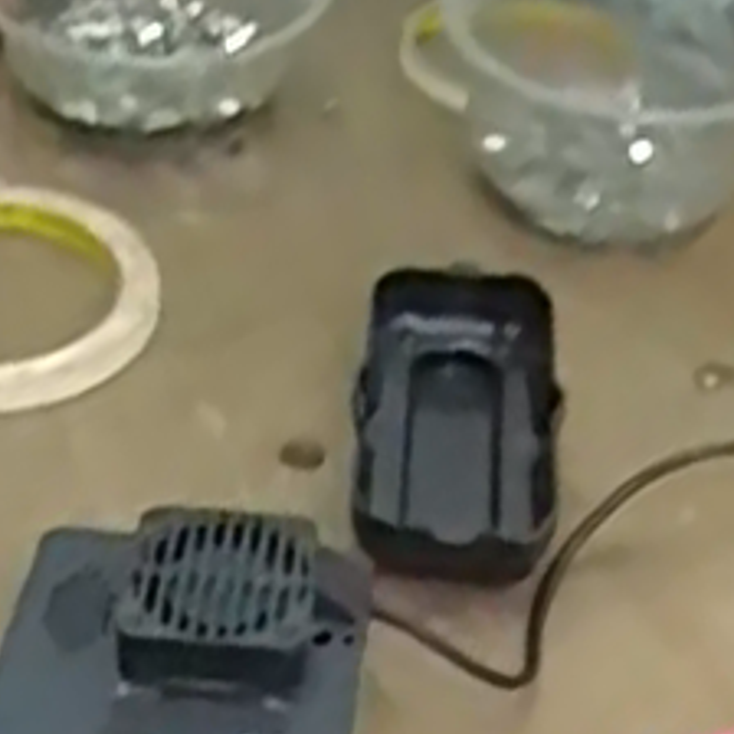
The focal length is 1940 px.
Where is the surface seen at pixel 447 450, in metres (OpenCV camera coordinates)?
(0.023, 0.024, 0.548)

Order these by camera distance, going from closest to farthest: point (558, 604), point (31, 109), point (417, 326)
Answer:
point (558, 604) → point (417, 326) → point (31, 109)

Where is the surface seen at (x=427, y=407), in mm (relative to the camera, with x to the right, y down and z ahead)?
(17, 12, 553)

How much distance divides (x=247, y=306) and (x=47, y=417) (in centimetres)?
7.8

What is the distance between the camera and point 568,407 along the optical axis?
0.506 meters

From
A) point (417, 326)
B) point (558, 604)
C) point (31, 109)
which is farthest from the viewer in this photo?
point (31, 109)

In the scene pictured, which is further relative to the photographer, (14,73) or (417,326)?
(14,73)

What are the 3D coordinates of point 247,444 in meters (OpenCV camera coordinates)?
(-0.032, 0.021, 0.527)

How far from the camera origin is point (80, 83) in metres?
0.614

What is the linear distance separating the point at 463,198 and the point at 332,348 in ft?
0.291

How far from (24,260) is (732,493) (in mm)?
215

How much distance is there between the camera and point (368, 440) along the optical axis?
505mm

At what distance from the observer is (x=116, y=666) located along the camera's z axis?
1.369ft

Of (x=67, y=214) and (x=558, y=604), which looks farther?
(x=67, y=214)

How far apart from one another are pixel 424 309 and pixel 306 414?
4.5 cm

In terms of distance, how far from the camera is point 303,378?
55.5 centimetres

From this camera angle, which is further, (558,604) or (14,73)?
(14,73)

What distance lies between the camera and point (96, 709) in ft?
1.351

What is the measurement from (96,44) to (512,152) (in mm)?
138

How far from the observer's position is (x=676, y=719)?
46.4 cm

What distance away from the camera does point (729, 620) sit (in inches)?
19.28

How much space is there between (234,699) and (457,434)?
0.155 meters

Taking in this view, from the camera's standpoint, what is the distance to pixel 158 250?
57.9 centimetres
